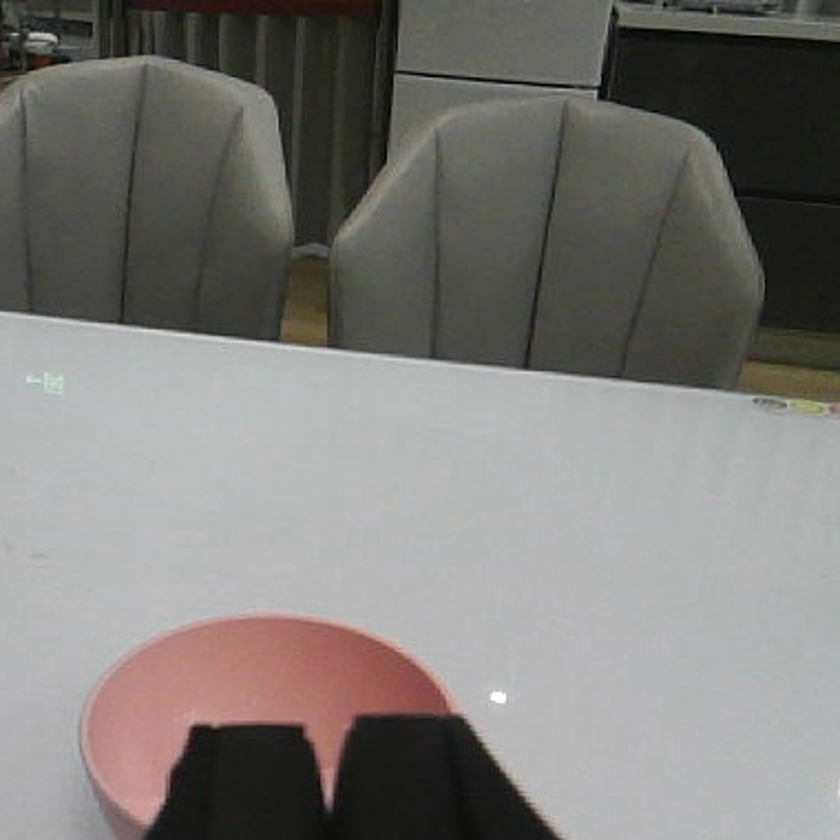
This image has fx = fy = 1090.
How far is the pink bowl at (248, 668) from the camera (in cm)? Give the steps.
True span ≈ 13.3 cm
Edges: (85, 757), (419, 664)
Apparent span = √((419 − 85)² + (757 − 664)²) = 347 px
Depth = focal length × true span ÷ apparent span = 1090 × 13.3 ÷ 347 = 41.8 cm
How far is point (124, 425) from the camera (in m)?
0.769
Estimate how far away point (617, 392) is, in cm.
87.8
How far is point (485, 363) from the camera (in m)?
1.359
